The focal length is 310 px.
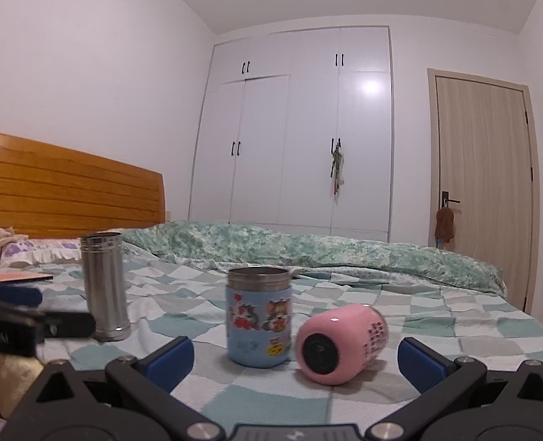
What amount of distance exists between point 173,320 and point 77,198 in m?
1.513

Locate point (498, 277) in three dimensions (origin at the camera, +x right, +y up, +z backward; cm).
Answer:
(91.5, -20.0, -101.0)

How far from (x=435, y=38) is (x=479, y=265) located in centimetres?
226.7

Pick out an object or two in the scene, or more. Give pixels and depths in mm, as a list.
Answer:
- white wardrobe [296,129]: 2560 mm
- door [485,181]: 1976 mm
- blue cartoon cup [259,317]: 346 mm
- tall steel cup [104,285]: 382 mm
- pink cup [340,342]: 296 mm
- wooden headboard [56,189]: 1460 mm

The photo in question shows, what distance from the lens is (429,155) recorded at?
2.155m

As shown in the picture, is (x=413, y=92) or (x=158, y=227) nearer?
(x=158, y=227)

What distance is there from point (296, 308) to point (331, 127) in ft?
6.844

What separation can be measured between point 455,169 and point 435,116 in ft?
1.514

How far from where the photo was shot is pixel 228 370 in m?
0.329

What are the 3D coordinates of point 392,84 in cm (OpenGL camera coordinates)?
(96.6, 116.7, -230.1)

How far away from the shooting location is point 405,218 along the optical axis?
218.3 cm

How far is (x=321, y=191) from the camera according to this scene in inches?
95.90

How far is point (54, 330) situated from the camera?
0.307 meters

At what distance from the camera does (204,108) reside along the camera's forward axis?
2940 mm

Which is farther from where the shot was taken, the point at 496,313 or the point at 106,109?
the point at 106,109

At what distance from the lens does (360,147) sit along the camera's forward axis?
2354 mm

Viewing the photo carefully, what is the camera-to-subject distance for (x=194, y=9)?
101.95 inches

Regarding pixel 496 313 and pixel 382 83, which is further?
pixel 382 83
